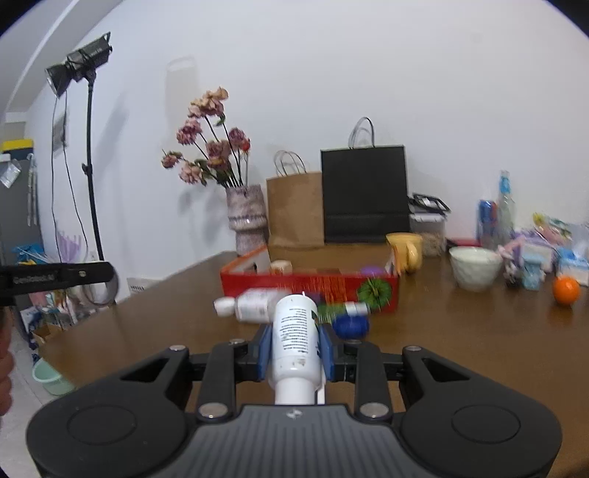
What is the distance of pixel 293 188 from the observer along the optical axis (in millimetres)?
871

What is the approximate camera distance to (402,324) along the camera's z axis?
15.77 inches

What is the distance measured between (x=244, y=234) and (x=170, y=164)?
0.39 metres

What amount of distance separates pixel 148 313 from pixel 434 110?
978 mm

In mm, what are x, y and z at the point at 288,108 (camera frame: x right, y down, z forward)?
(-27, -549, 845)

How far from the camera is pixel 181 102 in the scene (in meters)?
0.97

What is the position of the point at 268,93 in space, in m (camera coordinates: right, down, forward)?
(-0.100, -0.624, 0.848)

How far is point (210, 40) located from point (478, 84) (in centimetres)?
107.0

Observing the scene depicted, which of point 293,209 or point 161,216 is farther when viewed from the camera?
point 161,216

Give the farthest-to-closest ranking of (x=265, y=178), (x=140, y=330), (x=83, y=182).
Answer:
1. (x=83, y=182)
2. (x=265, y=178)
3. (x=140, y=330)

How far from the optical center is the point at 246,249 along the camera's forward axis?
933 millimetres

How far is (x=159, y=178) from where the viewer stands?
3.663ft

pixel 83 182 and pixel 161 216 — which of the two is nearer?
pixel 161 216

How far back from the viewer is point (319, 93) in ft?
2.60

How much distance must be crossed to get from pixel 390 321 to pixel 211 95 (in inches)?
27.25

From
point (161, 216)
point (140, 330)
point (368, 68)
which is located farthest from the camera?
point (161, 216)

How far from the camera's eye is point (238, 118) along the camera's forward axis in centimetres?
91.5

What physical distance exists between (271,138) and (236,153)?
0.14 metres

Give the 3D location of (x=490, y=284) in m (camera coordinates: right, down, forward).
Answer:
(0.407, 0.038, 0.469)

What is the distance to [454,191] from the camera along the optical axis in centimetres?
74.8

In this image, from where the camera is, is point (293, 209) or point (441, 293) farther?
point (293, 209)

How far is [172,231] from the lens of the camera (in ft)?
3.85

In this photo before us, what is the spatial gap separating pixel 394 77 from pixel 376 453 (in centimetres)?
96.9
